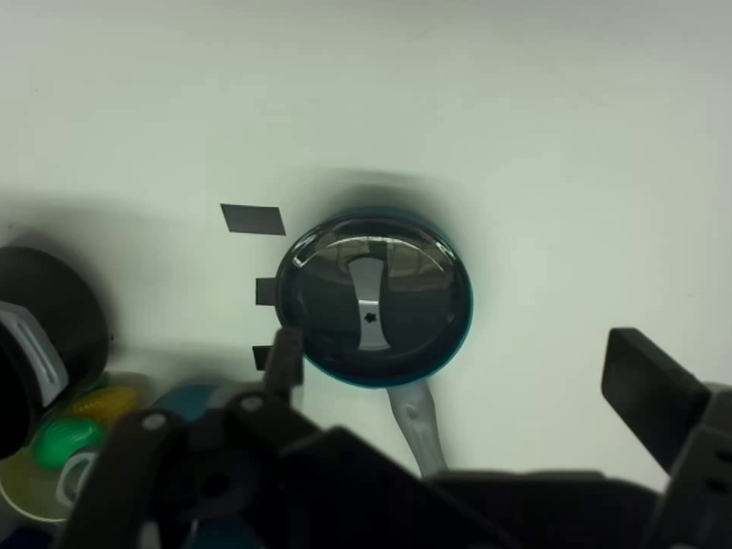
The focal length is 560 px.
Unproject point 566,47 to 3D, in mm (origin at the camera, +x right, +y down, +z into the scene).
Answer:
(103, -117, 295)

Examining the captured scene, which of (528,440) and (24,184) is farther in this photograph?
(528,440)

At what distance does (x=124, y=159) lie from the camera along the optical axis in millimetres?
337

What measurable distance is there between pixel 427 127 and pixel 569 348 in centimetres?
16.6

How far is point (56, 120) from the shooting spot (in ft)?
1.087

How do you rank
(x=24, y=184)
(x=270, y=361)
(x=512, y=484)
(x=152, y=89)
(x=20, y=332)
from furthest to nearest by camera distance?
(x=24, y=184) > (x=152, y=89) > (x=20, y=332) > (x=270, y=361) > (x=512, y=484)

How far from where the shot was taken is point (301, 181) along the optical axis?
13.08 inches

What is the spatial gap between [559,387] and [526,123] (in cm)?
17.2

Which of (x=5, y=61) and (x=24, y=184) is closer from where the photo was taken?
(x=5, y=61)

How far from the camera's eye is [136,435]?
102mm

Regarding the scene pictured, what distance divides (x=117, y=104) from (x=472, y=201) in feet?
0.711

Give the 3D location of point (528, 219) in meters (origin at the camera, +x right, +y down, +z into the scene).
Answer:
(0.094, -0.032, 0.330)

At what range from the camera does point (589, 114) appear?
1.003 ft

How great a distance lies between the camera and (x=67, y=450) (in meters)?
0.365

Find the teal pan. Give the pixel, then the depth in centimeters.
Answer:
(415,426), 36.0 centimeters

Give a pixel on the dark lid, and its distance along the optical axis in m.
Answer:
(340, 319), 0.323 m

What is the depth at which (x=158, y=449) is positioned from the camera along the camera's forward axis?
3.88 inches

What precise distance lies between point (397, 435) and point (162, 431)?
30.7cm

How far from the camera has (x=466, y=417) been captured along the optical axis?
383mm
